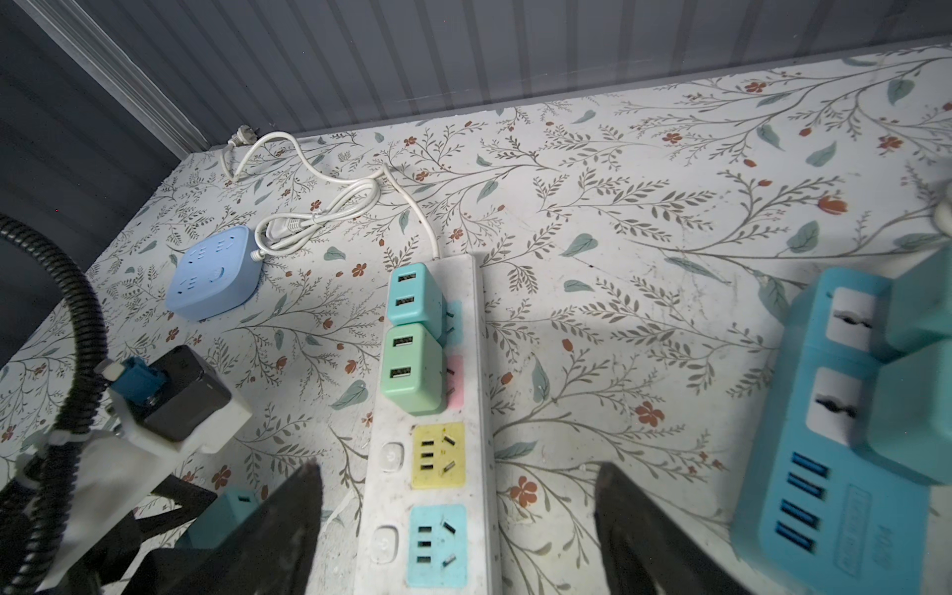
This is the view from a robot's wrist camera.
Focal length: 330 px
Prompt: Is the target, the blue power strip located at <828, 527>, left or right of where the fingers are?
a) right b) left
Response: a) right

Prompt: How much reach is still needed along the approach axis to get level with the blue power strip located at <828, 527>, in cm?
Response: 2.2 centimeters

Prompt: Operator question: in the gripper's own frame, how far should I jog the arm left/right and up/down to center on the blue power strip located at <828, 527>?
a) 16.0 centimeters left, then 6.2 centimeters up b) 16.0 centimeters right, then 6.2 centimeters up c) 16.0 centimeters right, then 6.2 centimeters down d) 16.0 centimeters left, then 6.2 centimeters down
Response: c) 16.0 centimeters right, then 6.2 centimeters down

